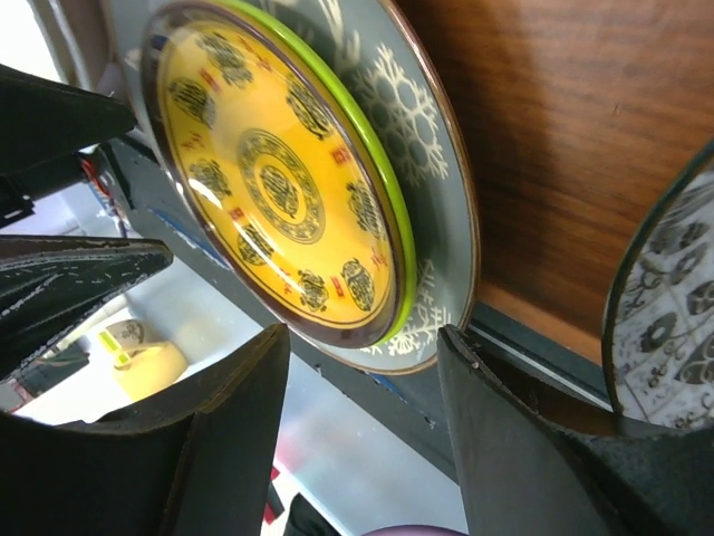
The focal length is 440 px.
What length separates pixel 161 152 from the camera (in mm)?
217

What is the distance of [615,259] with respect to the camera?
0.398 ft

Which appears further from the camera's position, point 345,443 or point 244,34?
point 345,443

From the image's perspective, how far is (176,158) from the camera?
0.719 ft

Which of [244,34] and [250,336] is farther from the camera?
[250,336]

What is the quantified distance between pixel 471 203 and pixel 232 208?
0.15 metres

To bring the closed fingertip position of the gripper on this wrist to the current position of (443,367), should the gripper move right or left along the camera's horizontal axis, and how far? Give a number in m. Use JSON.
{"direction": "right", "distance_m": 0.025}

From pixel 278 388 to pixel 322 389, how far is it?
0.726 feet

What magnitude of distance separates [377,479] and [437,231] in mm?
301

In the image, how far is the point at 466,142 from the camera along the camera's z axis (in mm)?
133

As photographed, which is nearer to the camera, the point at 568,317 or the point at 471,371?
the point at 471,371

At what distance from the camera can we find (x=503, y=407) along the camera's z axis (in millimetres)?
76

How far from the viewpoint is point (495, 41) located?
111 mm

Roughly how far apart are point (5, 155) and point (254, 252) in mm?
116

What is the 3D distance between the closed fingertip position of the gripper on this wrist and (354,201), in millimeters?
45

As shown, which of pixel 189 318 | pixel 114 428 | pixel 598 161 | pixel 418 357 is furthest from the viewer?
pixel 189 318

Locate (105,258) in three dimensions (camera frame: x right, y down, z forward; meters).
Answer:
(-0.090, -0.006, 0.150)

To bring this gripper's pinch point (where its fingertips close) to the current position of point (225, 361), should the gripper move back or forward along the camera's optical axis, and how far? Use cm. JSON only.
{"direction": "back", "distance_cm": 4.6}

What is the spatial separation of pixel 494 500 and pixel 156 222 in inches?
15.91

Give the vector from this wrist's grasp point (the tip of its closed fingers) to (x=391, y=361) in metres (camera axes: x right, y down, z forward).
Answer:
(0.013, 0.021, 0.048)

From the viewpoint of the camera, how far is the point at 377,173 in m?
0.13

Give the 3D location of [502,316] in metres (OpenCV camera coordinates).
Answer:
(0.052, 0.016, 0.166)

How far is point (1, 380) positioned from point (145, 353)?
63.9 centimetres

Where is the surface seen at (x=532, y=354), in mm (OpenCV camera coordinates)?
(64, 30, 167)

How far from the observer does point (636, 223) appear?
0.367 feet

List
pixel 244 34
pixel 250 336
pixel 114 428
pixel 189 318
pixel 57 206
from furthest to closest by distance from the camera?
pixel 57 206
pixel 189 318
pixel 250 336
pixel 244 34
pixel 114 428

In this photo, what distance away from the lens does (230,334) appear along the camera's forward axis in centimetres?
44.5
